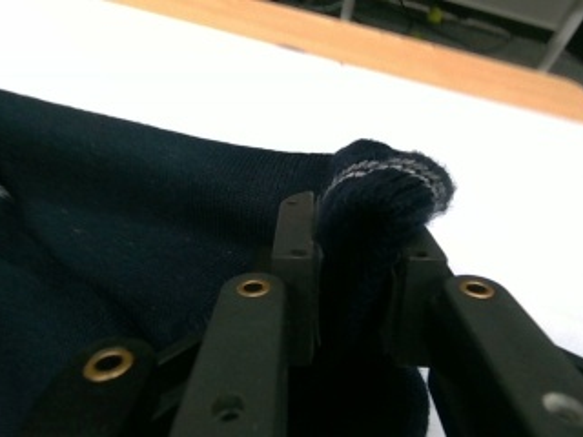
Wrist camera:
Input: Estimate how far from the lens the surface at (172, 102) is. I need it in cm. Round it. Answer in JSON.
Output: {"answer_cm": 24}
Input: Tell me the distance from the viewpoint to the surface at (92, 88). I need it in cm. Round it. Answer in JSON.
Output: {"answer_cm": 24}
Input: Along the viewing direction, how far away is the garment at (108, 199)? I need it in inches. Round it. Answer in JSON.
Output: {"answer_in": 7}
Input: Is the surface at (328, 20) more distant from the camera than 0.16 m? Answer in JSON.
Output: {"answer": true}
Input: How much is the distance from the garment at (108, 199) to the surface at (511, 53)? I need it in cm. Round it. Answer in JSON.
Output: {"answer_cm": 183}
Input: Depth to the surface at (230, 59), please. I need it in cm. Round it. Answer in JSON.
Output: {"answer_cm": 27}
